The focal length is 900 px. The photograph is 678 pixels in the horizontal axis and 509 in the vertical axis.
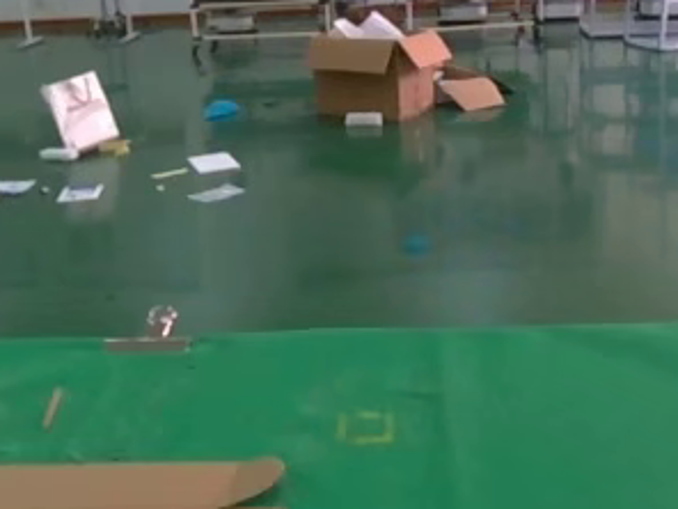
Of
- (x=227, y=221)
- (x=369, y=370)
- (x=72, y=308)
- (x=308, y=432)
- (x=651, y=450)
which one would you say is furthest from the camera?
(x=227, y=221)

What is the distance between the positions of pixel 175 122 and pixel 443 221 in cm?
190.0

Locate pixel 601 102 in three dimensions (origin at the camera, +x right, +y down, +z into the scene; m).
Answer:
(1.385, -0.805, 4.627)

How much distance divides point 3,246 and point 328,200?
114.9 centimetres

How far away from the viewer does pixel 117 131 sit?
4200 millimetres

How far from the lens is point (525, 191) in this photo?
3399 millimetres

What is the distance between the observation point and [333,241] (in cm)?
301.5

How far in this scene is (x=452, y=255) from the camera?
2872 mm

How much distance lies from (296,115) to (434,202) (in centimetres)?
146.1

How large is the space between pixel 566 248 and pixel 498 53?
10.685 ft

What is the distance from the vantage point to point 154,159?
394.9 cm

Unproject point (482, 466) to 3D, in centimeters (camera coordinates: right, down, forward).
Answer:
(9.4, 13.7, 59.3)

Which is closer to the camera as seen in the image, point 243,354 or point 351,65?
point 243,354

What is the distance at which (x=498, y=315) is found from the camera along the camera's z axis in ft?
8.17

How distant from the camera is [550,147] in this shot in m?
3.88

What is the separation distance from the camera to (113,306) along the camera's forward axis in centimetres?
263.6

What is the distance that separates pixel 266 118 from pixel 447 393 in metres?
4.03

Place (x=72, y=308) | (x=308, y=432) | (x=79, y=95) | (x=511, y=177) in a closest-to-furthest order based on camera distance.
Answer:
(x=308, y=432), (x=72, y=308), (x=511, y=177), (x=79, y=95)

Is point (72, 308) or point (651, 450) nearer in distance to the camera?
point (651, 450)

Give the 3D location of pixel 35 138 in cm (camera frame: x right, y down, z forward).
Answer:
(-144.1, -55.6, 431.9)

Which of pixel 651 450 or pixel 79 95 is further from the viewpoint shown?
pixel 79 95

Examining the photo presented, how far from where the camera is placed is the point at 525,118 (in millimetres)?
4391

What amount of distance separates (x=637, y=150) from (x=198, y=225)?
1.94 m
